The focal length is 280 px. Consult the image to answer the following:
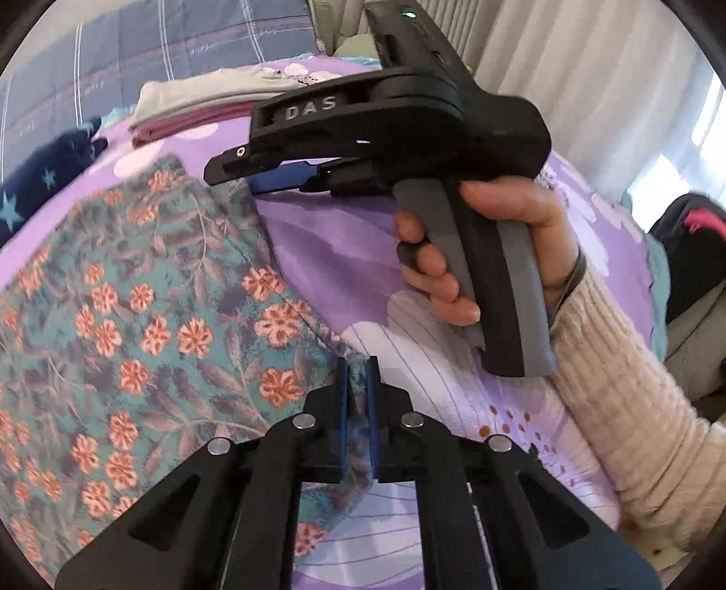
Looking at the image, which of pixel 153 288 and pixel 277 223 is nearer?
pixel 153 288

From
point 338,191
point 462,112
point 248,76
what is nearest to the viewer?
point 462,112

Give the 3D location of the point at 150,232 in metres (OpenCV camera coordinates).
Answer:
(-0.134, -0.040, 0.138)

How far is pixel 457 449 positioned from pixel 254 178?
18.7 centimetres

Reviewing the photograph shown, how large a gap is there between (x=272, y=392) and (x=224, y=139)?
0.235 metres

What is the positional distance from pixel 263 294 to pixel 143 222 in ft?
0.362

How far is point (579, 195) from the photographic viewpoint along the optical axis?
0.324 meters

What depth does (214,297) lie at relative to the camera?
12.4cm

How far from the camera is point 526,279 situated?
11.5cm

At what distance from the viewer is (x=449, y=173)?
117 mm

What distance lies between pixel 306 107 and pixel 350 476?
151 millimetres

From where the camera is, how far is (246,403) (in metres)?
0.107

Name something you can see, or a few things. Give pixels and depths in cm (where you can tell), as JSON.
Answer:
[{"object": "dark bag", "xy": [688, 235]}, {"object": "purple bedspread", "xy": [343, 253], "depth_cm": 15.7}]

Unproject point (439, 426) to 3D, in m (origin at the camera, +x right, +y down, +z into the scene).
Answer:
(0.023, 0.040, 0.078)

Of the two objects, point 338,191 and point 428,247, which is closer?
point 428,247

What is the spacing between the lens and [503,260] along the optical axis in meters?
0.117

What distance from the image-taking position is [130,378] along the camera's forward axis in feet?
0.320

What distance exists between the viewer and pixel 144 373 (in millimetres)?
101
